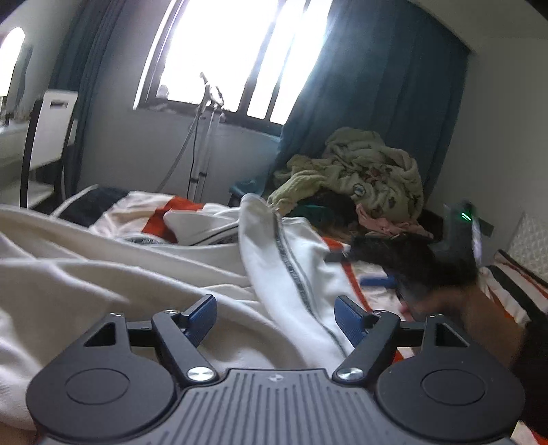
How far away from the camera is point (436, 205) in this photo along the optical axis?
1.927 meters

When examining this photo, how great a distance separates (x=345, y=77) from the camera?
1.480 m

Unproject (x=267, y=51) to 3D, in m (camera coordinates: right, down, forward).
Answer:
(-0.070, -1.379, 1.511)

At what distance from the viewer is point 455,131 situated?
1718 mm

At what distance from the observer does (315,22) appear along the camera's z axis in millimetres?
1408

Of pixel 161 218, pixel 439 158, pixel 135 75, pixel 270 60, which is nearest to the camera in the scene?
pixel 161 218

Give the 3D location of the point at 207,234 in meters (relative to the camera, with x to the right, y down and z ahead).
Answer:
(-0.136, -0.008, 0.489)

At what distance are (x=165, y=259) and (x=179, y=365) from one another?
12.58 inches

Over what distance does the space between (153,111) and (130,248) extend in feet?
5.100

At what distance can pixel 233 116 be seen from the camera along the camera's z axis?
166.1 cm

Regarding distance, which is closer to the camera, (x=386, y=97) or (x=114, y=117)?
(x=114, y=117)

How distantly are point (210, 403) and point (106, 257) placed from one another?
1.111 feet

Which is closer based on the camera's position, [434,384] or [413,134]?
[434,384]

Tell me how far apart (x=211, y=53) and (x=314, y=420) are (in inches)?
80.59

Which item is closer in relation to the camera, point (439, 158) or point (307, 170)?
point (307, 170)

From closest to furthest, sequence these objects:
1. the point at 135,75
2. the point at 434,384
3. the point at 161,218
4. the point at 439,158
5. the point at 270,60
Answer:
the point at 434,384 → the point at 161,218 → the point at 135,75 → the point at 270,60 → the point at 439,158

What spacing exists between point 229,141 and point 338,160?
0.732m

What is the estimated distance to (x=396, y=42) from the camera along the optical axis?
1386 mm

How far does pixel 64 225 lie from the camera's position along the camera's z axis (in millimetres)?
280

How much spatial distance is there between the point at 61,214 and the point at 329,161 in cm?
149.3

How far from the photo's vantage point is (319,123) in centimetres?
159.1

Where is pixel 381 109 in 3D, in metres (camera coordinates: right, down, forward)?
(0.796, -0.987, 1.657)

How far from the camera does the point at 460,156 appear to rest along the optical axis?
1674mm
